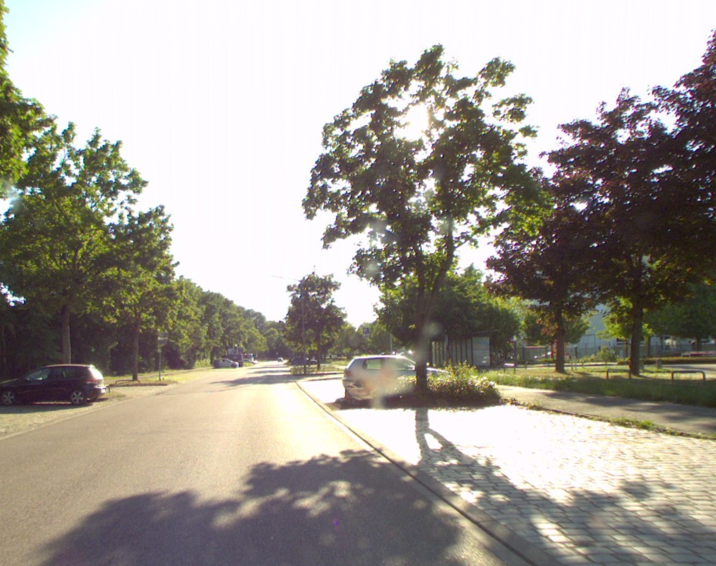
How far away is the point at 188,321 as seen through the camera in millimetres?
69276

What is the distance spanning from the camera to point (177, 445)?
9.70 m

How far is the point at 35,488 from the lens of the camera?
20.9ft

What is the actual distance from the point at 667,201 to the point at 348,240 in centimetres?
1018

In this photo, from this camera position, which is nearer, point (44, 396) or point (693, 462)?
point (693, 462)

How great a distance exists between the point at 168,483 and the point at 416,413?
952 centimetres

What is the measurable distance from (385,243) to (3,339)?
32.7 m

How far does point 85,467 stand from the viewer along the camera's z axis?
763 centimetres

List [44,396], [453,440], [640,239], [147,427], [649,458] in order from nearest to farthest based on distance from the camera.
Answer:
[649,458] < [453,440] < [147,427] < [44,396] < [640,239]

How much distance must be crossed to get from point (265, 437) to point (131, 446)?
8.50 ft

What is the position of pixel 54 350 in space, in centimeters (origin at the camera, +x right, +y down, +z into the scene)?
(-1999, 422, 3473)

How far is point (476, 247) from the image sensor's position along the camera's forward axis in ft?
62.3

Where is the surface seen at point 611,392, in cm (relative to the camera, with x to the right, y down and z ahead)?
(664, 307, 1741)

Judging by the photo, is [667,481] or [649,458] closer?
[667,481]

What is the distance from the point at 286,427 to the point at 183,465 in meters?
4.95

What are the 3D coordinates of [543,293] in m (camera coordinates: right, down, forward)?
(9.39, 0.74, 33.83)

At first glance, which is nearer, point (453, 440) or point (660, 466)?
point (660, 466)

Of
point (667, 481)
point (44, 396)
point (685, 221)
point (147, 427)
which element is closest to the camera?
point (667, 481)

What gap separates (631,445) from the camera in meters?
9.77

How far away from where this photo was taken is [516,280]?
33.0m

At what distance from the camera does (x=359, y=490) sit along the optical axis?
6609mm

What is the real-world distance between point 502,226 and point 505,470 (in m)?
12.1

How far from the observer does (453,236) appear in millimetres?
19318
